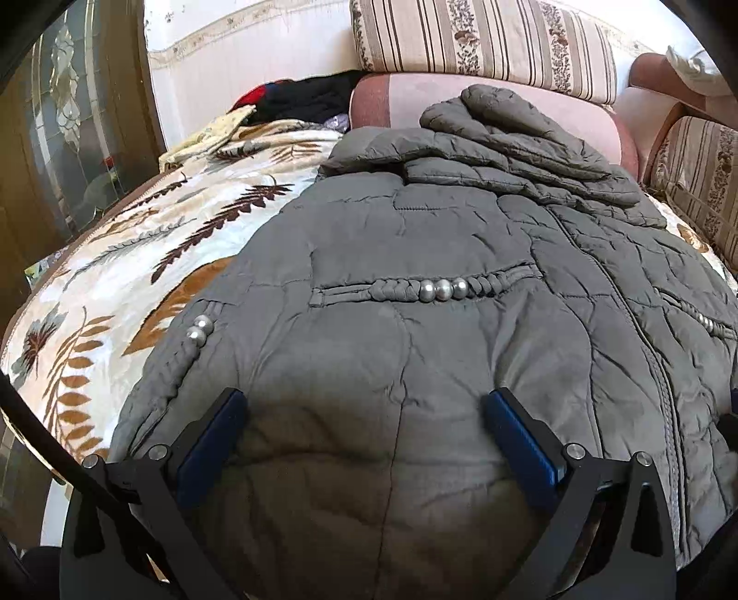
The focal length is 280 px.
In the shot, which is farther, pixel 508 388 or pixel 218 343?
pixel 218 343

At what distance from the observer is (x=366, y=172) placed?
10.82 inches

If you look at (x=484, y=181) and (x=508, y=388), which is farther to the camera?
(x=484, y=181)

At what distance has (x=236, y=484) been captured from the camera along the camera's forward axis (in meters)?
0.083

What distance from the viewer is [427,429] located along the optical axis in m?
0.094

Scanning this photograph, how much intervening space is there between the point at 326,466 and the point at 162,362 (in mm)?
95

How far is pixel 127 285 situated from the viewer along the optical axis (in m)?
0.212

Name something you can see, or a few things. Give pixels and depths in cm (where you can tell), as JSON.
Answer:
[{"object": "striped cushion", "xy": [485, 41]}, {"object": "grey jacket", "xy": [442, 333], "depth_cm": 12.5}, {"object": "bed", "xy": [115, 286]}]

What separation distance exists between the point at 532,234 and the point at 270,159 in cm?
50.6

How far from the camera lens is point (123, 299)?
0.632 feet

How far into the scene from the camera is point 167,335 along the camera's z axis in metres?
0.127

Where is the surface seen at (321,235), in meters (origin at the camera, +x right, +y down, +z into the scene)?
(-0.031, -0.050, 0.187)

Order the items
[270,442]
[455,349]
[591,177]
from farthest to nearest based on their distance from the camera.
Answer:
1. [591,177]
2. [455,349]
3. [270,442]

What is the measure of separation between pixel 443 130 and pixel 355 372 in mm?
319

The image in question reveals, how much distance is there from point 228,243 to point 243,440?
0.201m

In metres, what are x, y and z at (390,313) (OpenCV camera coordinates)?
(0.011, 0.002, 0.135)

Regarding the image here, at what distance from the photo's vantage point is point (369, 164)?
27.4 centimetres

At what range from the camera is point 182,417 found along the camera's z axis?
0.309 ft
